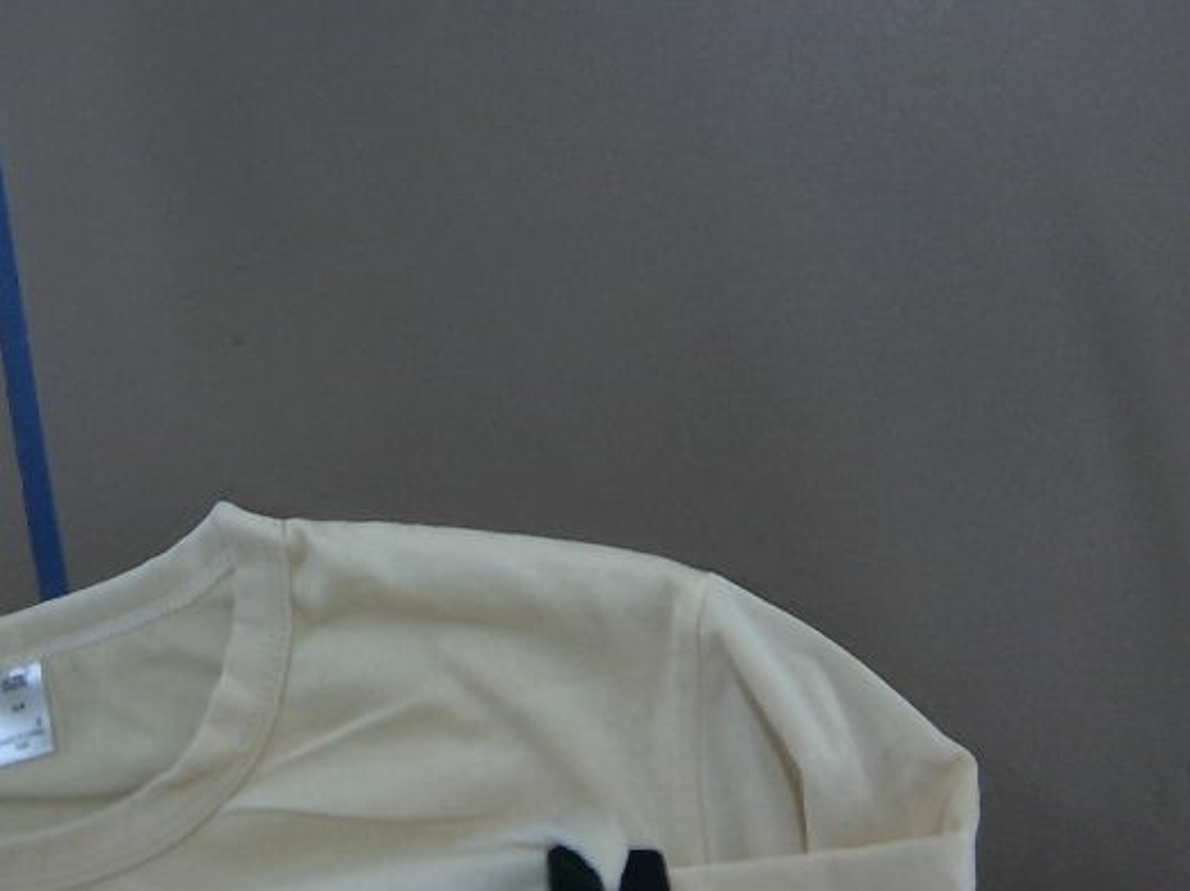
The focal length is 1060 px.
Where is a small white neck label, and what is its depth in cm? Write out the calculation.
Location: (21, 732)
Opposite edges: (13, 668), (23, 759)
Size in the image = sqrt((23 - 13)^2 + (759 - 668)^2) = 92 px
Real size ≈ 2.6 cm
Depth = focal length * real size / size in the image = 1060 * 2.6 / 92 = 30.0 cm
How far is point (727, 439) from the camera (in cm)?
27.0
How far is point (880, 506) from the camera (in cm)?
25.9
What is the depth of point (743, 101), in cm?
27.6
